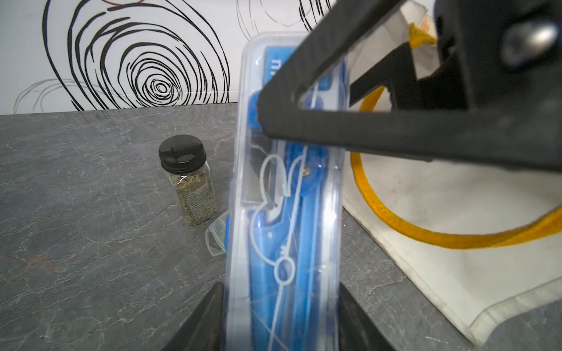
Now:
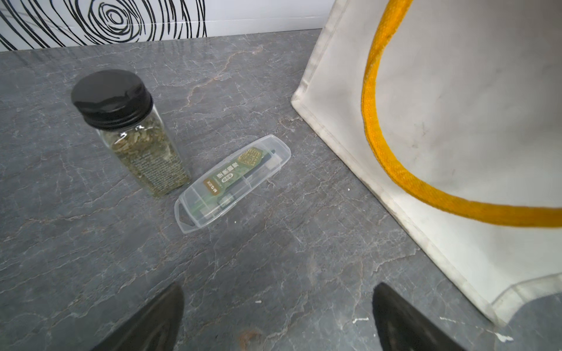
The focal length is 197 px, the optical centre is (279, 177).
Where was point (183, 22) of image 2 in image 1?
[212, 91]
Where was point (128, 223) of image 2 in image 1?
[167, 246]
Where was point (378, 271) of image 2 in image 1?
[372, 294]
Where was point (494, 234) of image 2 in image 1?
[462, 263]
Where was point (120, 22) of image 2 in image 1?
[165, 91]
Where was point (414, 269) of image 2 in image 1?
[402, 294]
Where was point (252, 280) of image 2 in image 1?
hidden
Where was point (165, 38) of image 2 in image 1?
[196, 102]
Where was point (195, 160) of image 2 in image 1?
[220, 197]
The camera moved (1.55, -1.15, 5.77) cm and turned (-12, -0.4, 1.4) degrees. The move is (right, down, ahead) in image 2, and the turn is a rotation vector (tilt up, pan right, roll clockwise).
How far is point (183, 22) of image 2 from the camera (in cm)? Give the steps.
Match in image 1: (212, 91)
Lens distortion: small, but non-square pixels can throw off triangulation
Depth by eye ≈ 37.0 cm
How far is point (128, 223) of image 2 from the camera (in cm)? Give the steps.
Match in image 1: (167, 246)
Lens distortion: small
Corrected for the turn = (167, 246) rotated by (12, 0.4, -1.4) degrees = (175, 205)
Parallax in x = 175 - 128 = 47 px
Pixels from centre = 175 - 279 = -104 px
Depth = (focal length × move right - pixels from centre × move ahead) / parallax = (197 × 1.55 - (-104) × 5.77) / 47 = (305.35 - (-600.08)) / 47 = 905.43 / 47 = 19.3 cm
